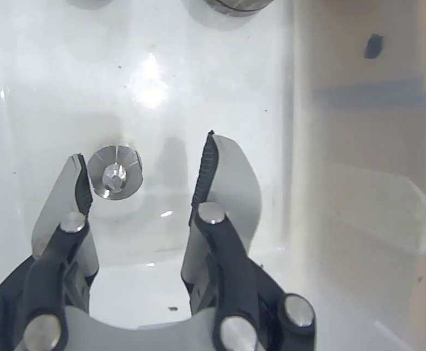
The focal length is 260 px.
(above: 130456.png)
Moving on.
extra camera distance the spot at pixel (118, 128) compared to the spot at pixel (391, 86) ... 1 inch.
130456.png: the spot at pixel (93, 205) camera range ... 6 inches.
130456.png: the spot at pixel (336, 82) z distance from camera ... 6 inches.
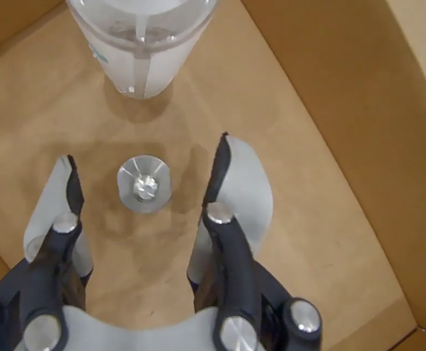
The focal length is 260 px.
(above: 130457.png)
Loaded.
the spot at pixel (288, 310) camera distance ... 3 inches.
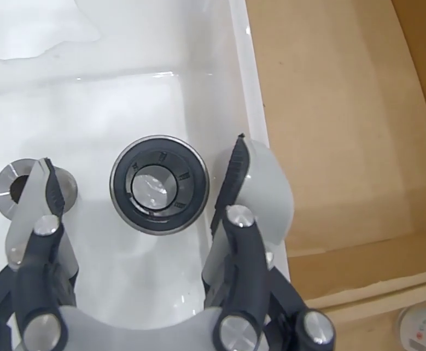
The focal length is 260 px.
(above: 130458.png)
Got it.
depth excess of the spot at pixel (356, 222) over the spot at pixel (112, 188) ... 4 inches.
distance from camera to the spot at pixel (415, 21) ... 10 inches.
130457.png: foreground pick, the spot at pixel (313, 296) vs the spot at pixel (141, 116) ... The spot at pixel (141, 116).
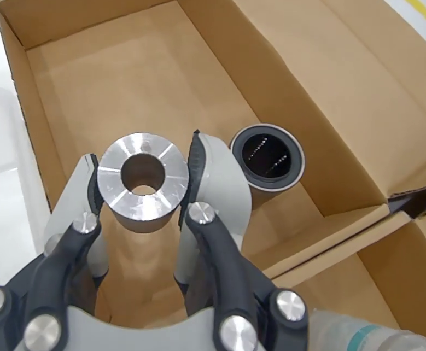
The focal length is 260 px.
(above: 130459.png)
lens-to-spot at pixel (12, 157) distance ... 8 inches.
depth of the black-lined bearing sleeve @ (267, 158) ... 8 inches.
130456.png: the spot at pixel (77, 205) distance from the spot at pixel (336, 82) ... 6 inches.
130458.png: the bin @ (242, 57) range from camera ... 5 inches.
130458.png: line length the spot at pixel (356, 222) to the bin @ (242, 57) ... 7 inches.
